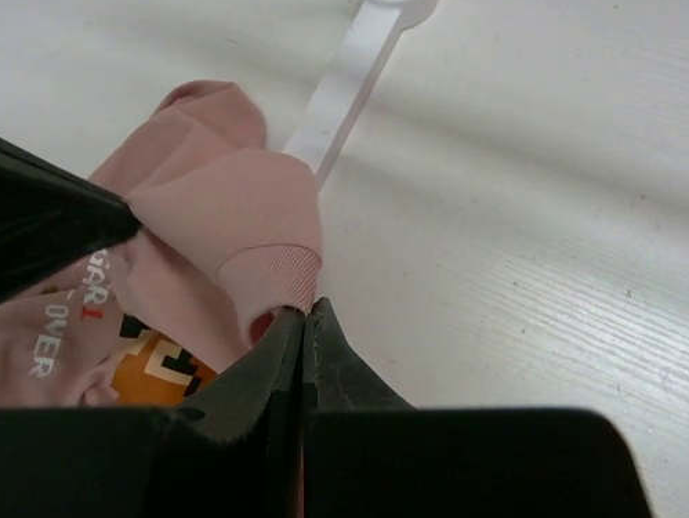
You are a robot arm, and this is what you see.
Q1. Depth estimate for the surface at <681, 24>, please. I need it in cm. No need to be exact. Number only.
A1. 35

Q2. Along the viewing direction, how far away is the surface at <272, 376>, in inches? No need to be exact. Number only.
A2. 4

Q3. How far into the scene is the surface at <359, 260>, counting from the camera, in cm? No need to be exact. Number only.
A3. 35

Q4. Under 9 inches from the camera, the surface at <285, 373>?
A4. yes

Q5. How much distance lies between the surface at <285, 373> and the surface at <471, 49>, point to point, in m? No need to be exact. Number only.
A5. 0.34

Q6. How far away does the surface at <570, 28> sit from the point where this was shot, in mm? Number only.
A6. 367

